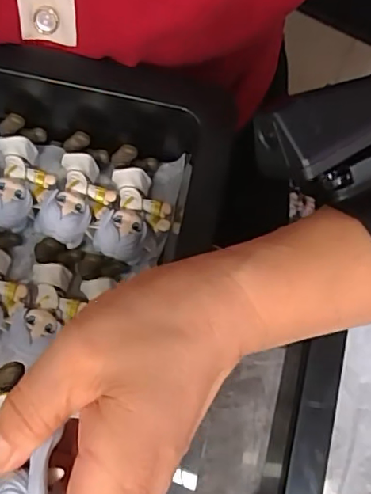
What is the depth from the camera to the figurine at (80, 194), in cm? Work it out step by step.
Edge pixels: (92, 157), (56, 240)
True size across the line of sight ~ 5.0 cm
Size in pixels = sqrt((92 - 56)**2 + (240 - 157)**2) = 90 px
Focal length ~ 530 px
Depth = focal length * true size / size in pixels = 530 * 5.0 / 90 = 29.4 cm
